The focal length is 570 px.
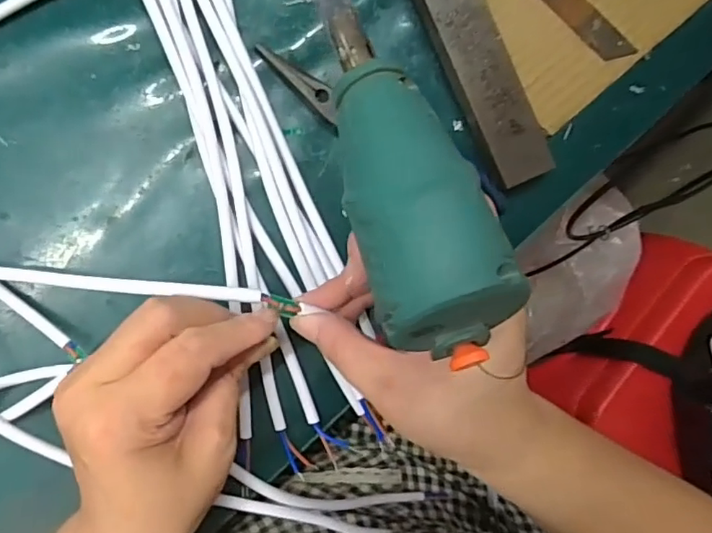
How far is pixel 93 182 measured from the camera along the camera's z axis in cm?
28.4

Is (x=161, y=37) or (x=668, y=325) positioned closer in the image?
(x=161, y=37)

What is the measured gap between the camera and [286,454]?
301 millimetres

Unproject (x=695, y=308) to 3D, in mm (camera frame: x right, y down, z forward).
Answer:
(346, 43, 628)

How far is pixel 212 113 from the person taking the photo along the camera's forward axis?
286mm

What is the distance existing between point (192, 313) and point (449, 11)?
206 mm

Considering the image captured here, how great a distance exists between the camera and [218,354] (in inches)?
8.80

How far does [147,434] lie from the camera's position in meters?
0.20

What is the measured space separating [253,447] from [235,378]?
0.07m

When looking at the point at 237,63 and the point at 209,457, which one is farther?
the point at 237,63

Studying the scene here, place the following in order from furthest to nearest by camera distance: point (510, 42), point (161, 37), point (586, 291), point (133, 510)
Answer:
point (586, 291) > point (510, 42) > point (161, 37) > point (133, 510)

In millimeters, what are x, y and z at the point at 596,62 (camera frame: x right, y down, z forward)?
(132, -114, 329)

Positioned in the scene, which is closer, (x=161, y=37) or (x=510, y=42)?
(x=161, y=37)

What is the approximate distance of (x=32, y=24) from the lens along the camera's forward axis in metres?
0.28

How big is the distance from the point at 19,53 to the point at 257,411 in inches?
9.02

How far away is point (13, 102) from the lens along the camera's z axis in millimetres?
280

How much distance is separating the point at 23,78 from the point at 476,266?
26.2cm

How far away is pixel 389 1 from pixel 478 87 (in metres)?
0.07

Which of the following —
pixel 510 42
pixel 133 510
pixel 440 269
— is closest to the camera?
pixel 440 269

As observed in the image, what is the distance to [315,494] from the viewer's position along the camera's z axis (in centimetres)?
39.4

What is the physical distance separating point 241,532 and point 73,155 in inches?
10.25

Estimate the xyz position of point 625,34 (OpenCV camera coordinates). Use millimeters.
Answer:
(148, -130, 331)

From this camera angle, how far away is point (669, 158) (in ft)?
3.28
